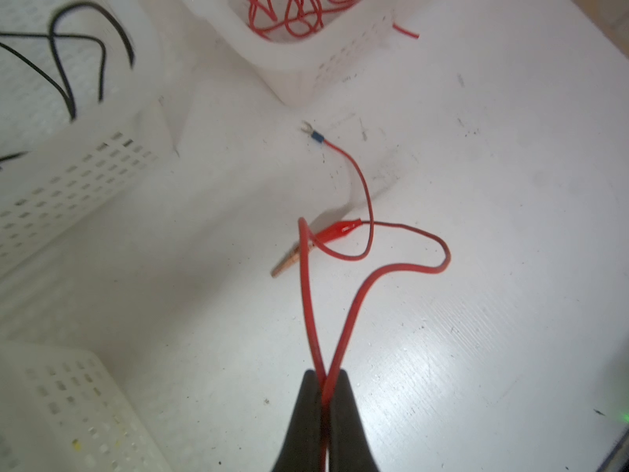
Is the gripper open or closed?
The gripper is closed around a red wire.
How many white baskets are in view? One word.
Three
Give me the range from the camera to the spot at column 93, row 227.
~0.230 meters
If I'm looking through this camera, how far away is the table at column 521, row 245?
~0.236 meters
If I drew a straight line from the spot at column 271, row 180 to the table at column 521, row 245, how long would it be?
~0.238 meters
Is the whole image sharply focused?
No, the image is somewhat soft, and the gripper and nearby edges look blurry.
